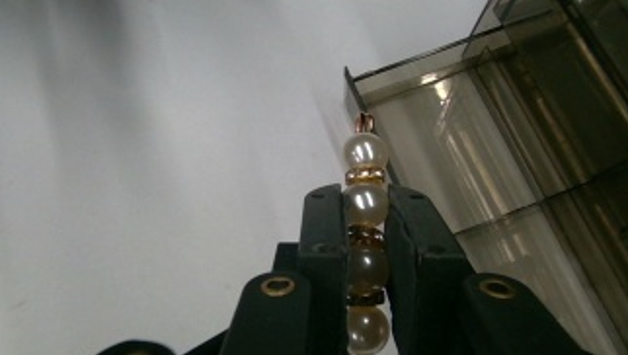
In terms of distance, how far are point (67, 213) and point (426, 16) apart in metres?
0.199

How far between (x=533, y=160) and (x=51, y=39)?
24.6 centimetres

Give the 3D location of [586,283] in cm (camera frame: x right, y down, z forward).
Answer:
(11.3, 4.4, 17.2)

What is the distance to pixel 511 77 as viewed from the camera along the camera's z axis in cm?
19.9

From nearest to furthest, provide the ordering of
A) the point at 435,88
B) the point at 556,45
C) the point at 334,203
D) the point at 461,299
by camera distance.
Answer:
the point at 461,299 < the point at 334,203 < the point at 556,45 < the point at 435,88

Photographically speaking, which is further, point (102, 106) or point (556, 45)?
point (102, 106)

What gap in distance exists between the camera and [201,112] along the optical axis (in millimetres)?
206

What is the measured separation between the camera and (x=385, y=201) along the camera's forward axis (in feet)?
0.284

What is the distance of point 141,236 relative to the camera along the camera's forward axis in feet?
0.614

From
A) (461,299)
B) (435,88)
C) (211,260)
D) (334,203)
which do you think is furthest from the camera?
(435,88)

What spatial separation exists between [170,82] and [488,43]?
15.1 cm

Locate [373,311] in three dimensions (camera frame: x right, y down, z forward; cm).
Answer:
(1.2, 2.7, 8.6)

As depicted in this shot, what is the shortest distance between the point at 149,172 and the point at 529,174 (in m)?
0.173

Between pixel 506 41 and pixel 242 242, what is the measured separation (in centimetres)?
14.6

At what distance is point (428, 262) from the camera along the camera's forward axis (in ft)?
0.223

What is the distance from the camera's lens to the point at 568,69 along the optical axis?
0.146m

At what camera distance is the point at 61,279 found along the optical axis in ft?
0.598

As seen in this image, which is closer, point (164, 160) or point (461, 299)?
point (461, 299)

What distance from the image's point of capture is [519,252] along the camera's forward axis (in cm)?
17.8

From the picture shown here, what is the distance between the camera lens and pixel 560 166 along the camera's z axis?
0.184 meters

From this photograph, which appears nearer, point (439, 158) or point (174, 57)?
point (439, 158)

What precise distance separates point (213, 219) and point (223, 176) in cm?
2.0

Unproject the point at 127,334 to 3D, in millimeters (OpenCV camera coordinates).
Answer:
(-77, 65, 174)
